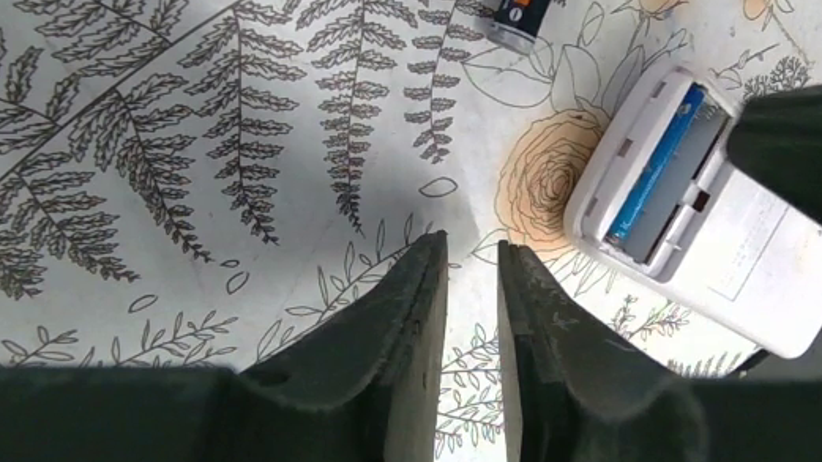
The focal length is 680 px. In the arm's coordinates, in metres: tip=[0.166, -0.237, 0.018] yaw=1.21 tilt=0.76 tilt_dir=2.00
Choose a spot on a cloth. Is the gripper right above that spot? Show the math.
Cloth: at (166, 95)
Going straight down, the gripper lands at: (448, 242)
Offset right in the image ≈ -0.055 m
Offset up in the image ≈ 0.042 m
Image right, in the arm's axes = (cos(yaw), sin(yaw)) = (cos(1.21), sin(1.21)) = (0.353, 0.936)
Image up, in the arm's axes = (-sin(yaw), cos(yaw)) = (-0.936, 0.353)
Move = offset right × image right + offset up × image up = -0.055 × (0.353, 0.936) + 0.042 × (-0.936, 0.353) = (-0.059, -0.037) m
Goal = tip + move = (0.166, -0.237) + (-0.059, -0.037) = (0.107, -0.274) m
Length of the move = √((-0.059)² + (-0.037)²) = 0.070 m
Lined up (within 0.02 m)? 0.070 ≥ 0.02, so no
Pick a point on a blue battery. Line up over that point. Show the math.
Blue battery: at (690, 104)
Going straight down, the gripper lands at: (448, 242)
Offset right in the image ≈ 0.061 m
Offset up in the image ≈ 0.028 m
Image right, in the arm's axes = (cos(yaw), sin(yaw)) = (cos(1.21), sin(1.21)) = (0.353, 0.936)
Image up, in the arm's axes = (-sin(yaw), cos(yaw)) = (-0.936, 0.353)
Move = offset right × image right + offset up × image up = 0.061 × (0.353, 0.936) + 0.028 × (-0.936, 0.353) = (-0.005, 0.067) m
Goal = tip + move = (0.166, -0.237) + (-0.005, 0.067) = (0.161, -0.170) m
Length of the move = √((-0.005)² + 0.067²) = 0.067 m
Lined up to begin with (within 0.02 m)? 0.067 ≥ 0.02, so no
